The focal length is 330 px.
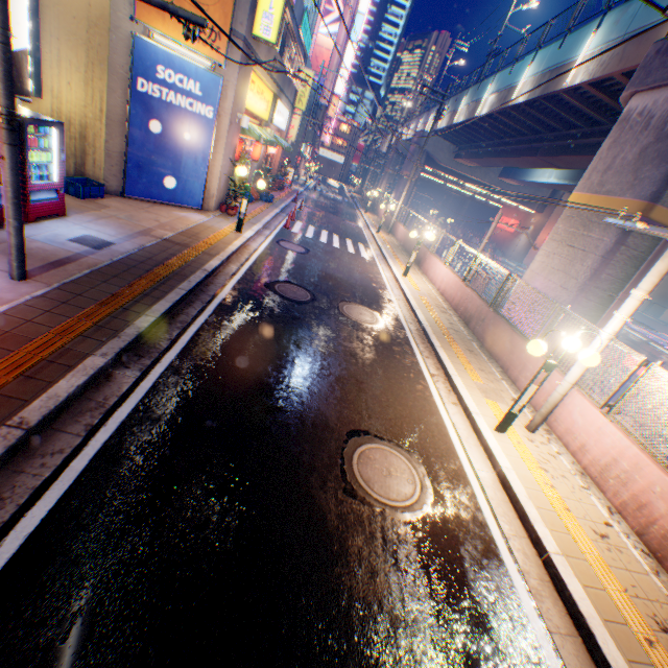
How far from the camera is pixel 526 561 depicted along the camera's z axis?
14.2 feet

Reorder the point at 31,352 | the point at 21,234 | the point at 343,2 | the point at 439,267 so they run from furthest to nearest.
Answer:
the point at 343,2
the point at 439,267
the point at 21,234
the point at 31,352

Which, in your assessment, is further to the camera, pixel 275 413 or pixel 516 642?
pixel 275 413

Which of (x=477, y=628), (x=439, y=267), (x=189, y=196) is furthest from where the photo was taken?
(x=439, y=267)

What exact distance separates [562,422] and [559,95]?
53.0 feet

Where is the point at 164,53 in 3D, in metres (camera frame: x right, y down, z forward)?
(-4.93, -8.14, 9.70)

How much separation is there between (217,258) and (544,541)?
30.0 feet

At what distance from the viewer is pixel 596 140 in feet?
52.4

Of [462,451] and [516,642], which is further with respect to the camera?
[462,451]

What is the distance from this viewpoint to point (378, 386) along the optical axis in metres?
6.78

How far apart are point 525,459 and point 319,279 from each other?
7928 millimetres

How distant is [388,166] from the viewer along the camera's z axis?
162 feet

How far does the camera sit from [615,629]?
12.1 feet

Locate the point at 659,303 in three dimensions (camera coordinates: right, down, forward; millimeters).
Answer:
(48520, -4595, 49844)

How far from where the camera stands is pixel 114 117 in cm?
988

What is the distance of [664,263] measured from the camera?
5277mm

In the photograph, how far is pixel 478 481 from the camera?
17.5 ft

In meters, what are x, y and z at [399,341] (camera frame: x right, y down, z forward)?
(1.79, 0.21, 9.14)

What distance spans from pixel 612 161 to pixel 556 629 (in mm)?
11793

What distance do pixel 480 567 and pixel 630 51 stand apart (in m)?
16.7

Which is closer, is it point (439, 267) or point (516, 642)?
point (516, 642)

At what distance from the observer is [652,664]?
138 inches

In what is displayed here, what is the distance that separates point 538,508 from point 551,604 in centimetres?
129
